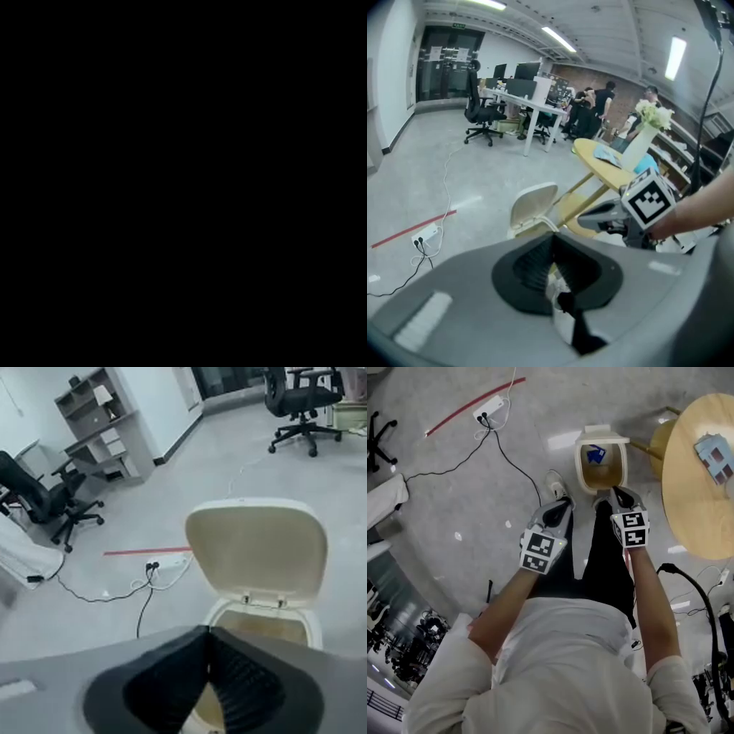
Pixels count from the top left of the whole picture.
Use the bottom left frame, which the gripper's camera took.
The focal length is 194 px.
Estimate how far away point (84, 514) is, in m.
1.680
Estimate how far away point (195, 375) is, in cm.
319.3
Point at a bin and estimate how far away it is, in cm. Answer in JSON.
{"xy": [261, 556], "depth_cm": 25.3}
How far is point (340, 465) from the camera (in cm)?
118.1
